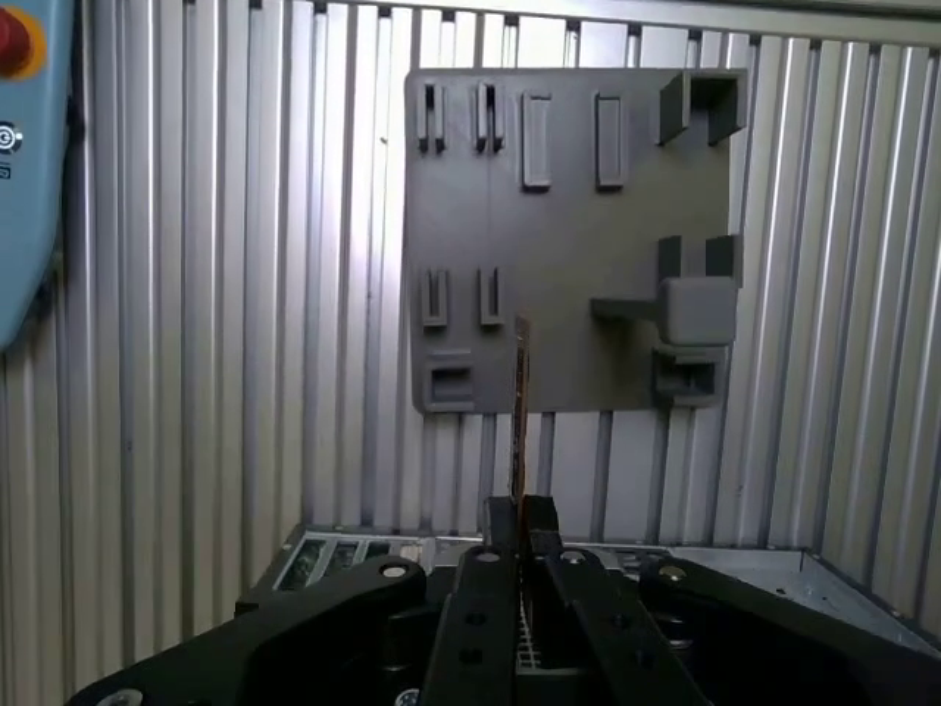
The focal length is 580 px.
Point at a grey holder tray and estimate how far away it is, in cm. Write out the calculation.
Pixel: (556, 184)
Opposite edges: (575, 71), (575, 409)
Apparent span = 409 - 71 = 338 px
Physical span ≈ 21.3 cm
Depth = focal length × physical span / apparent span = 580 × 21.3 / 338 = 36.6 cm
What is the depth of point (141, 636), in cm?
39.1
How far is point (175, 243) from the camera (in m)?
0.37
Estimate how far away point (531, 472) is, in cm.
39.6
